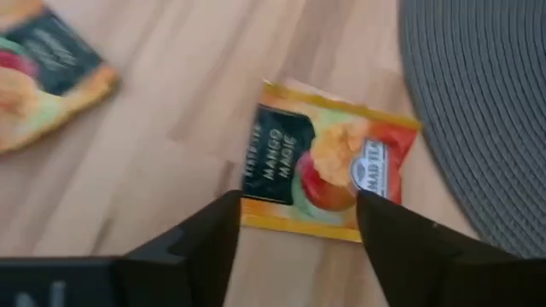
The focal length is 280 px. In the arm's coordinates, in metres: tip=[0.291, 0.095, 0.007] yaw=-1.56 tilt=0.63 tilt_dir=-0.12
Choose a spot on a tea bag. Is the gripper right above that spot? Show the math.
Tea bag: at (328, 162)
Where the gripper would land: (294, 207)
Gap right in the image ≈ 0.016 m
Gap up in the image ≈ 0.021 m
Image right, in the arm's axes = (cos(yaw), sin(yaw)) = (cos(-1.56), sin(-1.56)) = (0.011, -1.000)
Image up, in the arm's axes = (-sin(yaw), cos(yaw)) = (1.000, 0.011)
Move = gap right · image right + gap up · image up = 0.016 · (0.011, -1.000) + 0.021 · (1.000, 0.011) = (0.021, -0.016) m
Goal = tip + move = (0.291, 0.095) + (0.021, -0.016) = (0.312, 0.079) m
Distance to move = √(0.021² + (-0.016)²) = 0.026 m
Lined up (within 0.02 m)? 0.026 ≥ 0.02, so no
